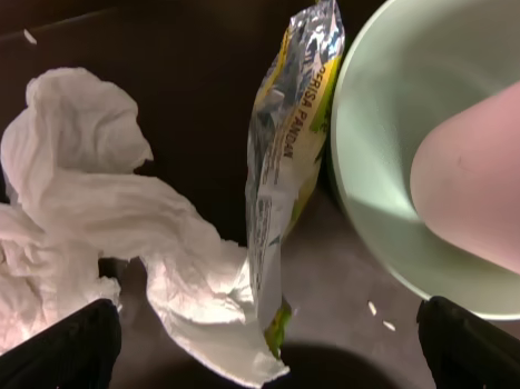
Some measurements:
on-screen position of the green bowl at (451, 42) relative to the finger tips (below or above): Above
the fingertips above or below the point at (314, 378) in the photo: Above
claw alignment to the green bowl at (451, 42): Right by 7.8 cm and up by 6.1 cm
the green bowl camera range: 15.1 cm
